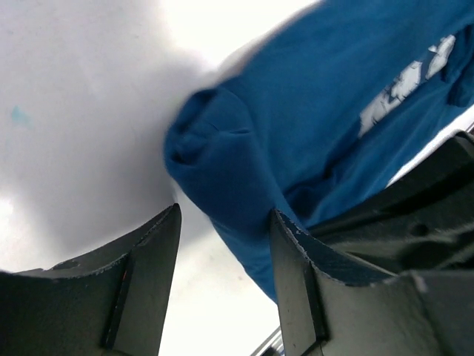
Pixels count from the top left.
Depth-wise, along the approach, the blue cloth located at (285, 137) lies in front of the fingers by 4.9 cm.
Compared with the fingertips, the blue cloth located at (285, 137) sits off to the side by 3.5 cm to the right.
